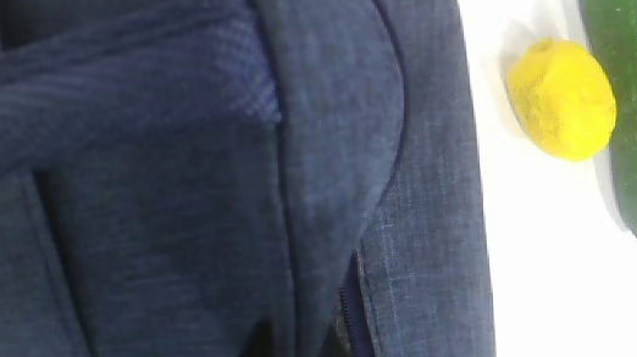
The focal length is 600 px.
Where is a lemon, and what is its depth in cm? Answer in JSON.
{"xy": [561, 99], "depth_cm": 30.2}
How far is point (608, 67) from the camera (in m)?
0.317
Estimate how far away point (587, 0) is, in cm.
32.7
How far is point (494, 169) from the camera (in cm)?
33.6
